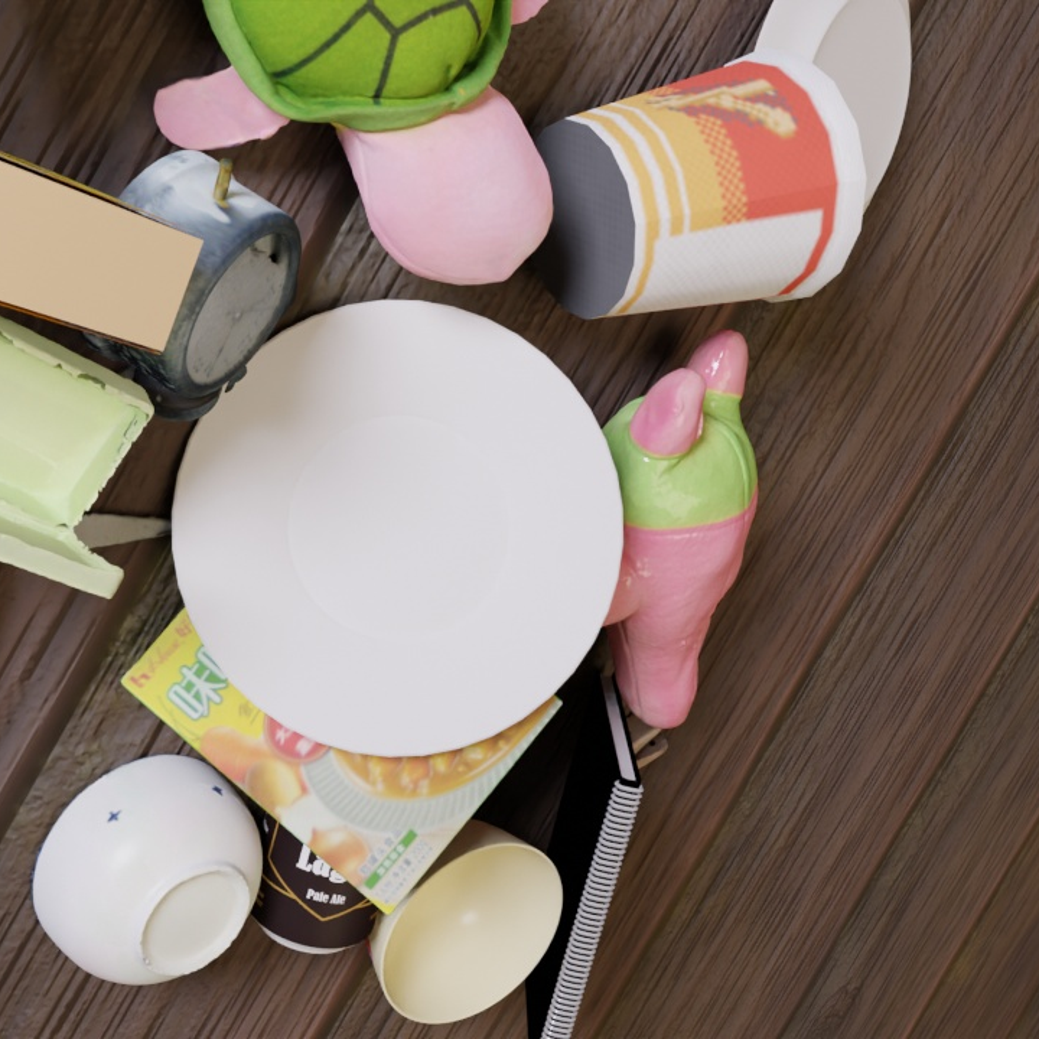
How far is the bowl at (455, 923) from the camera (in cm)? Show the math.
Edges: (542, 851), (395, 1012)
Physical size ≈ 12.6 cm
Size in pixels = √((542 − 395)² + (1012 − 851)²) = 218 px
Focal length ≈ 1320 px
Depth = focal length × physical size ÷ size in pixels = 1320 × 12.6 ÷ 218 = 76.3 cm
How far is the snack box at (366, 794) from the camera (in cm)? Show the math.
Edges: (180, 611), (452, 836)
Physical size ≈ 16.8 cm
Size in pixels = √((452 − 180)² + (836 − 611)²) = 353 px
Depth = focal length × physical size ÷ size in pixels = 1320 × 16.8 ÷ 353 = 62.8 cm
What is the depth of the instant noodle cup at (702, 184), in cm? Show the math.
Edges: (552, 180), (867, 180)
Physical size ≈ 15.4 cm
Size in pixels = 867 − 552 = 315 px
Depth = focal length × physical size ÷ size in pixels = 1320 × 15.4 ÷ 315 = 64.5 cm
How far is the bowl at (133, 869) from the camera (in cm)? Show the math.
Edges: (32, 869), (262, 869)
Physical size ≈ 11.2 cm
Size in pixels = 262 − 32 = 230 px
Depth = focal length × physical size ÷ size in pixels = 1320 × 11.2 ÷ 230 = 64.3 cm
